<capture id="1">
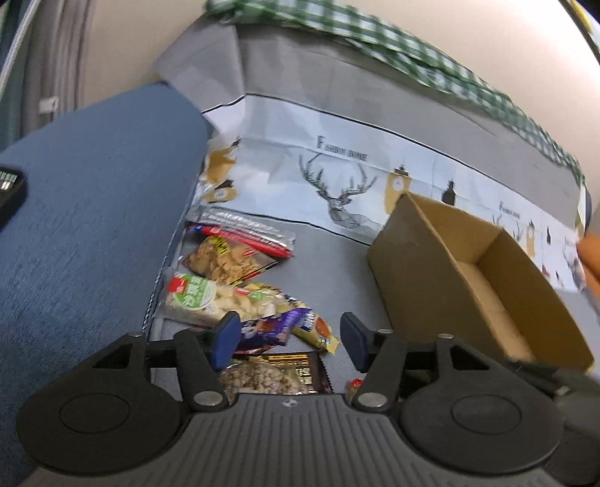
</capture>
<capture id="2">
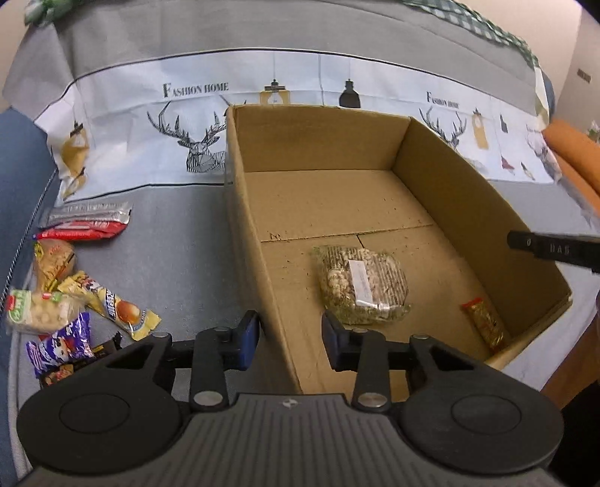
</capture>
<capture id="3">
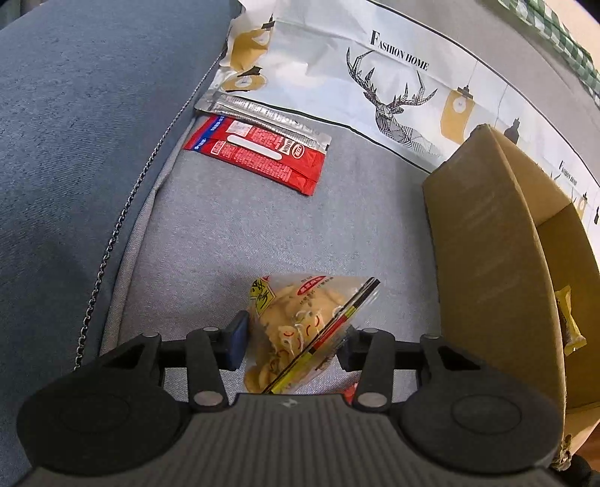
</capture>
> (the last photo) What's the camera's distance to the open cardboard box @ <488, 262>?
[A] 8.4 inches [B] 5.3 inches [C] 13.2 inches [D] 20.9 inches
A
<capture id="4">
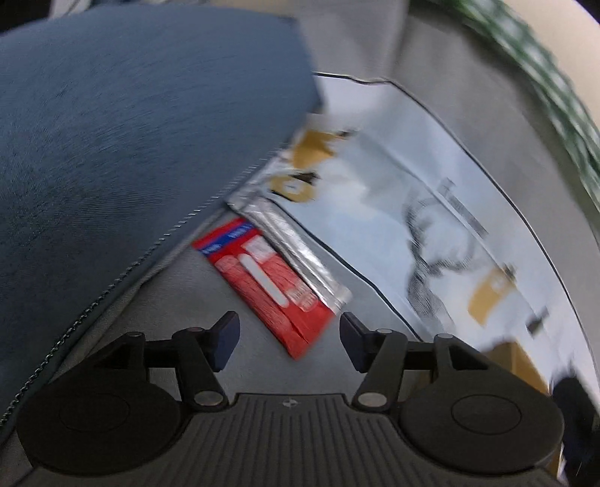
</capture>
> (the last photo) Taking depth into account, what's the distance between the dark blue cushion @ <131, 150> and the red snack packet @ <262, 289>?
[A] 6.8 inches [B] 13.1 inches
A
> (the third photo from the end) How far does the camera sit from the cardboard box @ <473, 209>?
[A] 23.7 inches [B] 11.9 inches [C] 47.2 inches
B
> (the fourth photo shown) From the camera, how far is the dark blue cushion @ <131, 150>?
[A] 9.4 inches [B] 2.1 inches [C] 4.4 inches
C
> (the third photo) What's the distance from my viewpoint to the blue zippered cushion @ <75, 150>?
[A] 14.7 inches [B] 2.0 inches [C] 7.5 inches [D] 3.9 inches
D
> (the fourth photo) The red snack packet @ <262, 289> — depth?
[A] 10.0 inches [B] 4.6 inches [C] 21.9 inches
A
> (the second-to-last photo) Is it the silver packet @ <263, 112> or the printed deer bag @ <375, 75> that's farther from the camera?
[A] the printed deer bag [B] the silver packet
A
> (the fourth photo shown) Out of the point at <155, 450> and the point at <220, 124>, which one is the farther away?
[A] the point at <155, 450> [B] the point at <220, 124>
B
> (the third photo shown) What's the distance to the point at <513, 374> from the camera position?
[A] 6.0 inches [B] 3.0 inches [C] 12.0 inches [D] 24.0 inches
A
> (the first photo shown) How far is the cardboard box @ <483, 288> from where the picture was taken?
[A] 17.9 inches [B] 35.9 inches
A
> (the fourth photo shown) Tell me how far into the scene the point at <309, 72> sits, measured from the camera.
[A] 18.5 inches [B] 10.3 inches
B
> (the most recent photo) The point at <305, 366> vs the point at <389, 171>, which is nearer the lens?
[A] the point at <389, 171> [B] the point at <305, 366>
B
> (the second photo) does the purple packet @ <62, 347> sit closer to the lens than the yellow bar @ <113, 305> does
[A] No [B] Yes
B
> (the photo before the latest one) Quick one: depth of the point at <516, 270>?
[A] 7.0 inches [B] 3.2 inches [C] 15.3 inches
A
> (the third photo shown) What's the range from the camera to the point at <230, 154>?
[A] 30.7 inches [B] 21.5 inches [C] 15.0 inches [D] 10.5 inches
D
